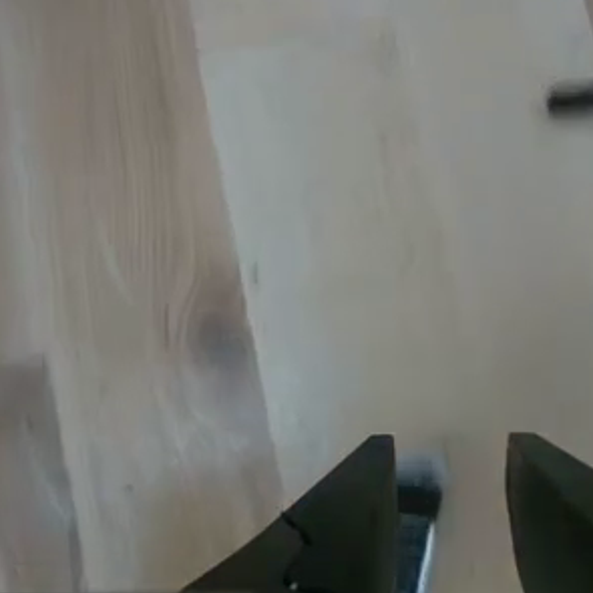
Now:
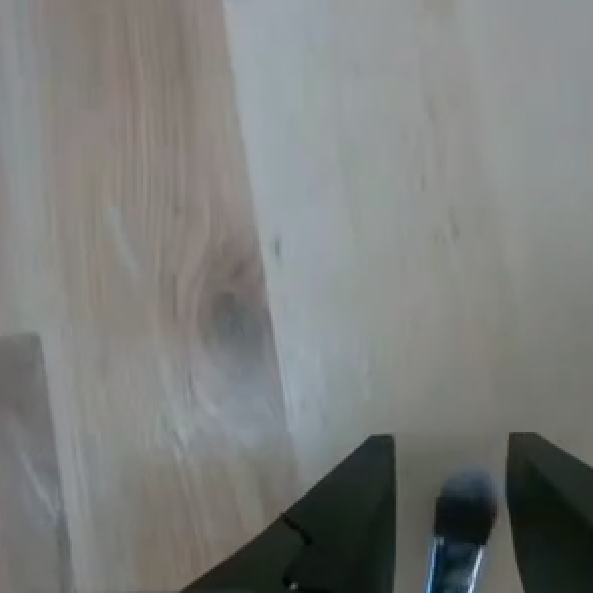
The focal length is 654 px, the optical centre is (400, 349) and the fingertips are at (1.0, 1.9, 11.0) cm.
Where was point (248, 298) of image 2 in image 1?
[231, 321]
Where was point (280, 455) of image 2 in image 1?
[264, 458]
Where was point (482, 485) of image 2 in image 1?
[427, 467]
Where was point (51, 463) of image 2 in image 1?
[61, 473]
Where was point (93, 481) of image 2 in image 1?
[99, 488]
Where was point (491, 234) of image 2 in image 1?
[440, 255]
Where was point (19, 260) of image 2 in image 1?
[26, 296]
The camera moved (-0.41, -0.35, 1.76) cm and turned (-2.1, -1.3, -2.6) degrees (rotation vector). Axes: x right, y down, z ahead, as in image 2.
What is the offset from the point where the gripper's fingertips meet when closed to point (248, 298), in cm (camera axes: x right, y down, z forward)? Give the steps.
In image 1: (231, 321)
Lens distortion: small
With the camera's turn undone = (231, 321) rotated by (2.1, 1.3, 2.6) degrees = (248, 290)
Shift in y = 290 - 298 = -8 px, too small to triangulate
Depth by eye ≈ 12.0 cm
Right of the camera = (x - centre x) * depth / focal length = (248 - 400) * 12.0 / 654 = -2.8 cm
Down from the camera = (y - centre y) * depth / focal length = (298 - 349) * 12.0 / 654 = -0.9 cm
From the fingertips = (right, down, depth) - fingertips = (-2.8, -0.9, 12.0) - (1.0, 1.9, 11.0) = (-3.8, -2.8, 1.0) cm
Would closing now pinch that exact spot? no
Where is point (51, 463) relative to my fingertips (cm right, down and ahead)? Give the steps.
In image 1: (61, 473)
Lens distortion: small
With the camera's turn undone = (61, 473) rotated by (2.1, 1.3, 2.6) degrees = (77, 432)
Shift in y = 432 - 463 = -31 px
Pixels from centre = 432 - 349 = 83 px
Depth = (focal length * move down - pixels from centre * move ahead) / shift = (654 * (-0.35) - 83 * 1.76) / (-31) = (-228.9 - 146.08) / (-31) = -374.98 / (-31) = 12.1 cm
Right of the camera = (x - centre x) * depth / focal length = (51 - 400) * 12.1 / 654 = -6.5 cm
Down from the camera = (y - centre y) * depth / focal length = (463 - 349) * 12.1 / 654 = 2.1 cm
From the fingertips = (right, down, depth) - fingertips = (-6.5, 2.1, 12.1) - (1.0, 1.9, 11.0) = (-7.5, 0.2, 1.1) cm
Would closing now pinch that exact spot? no
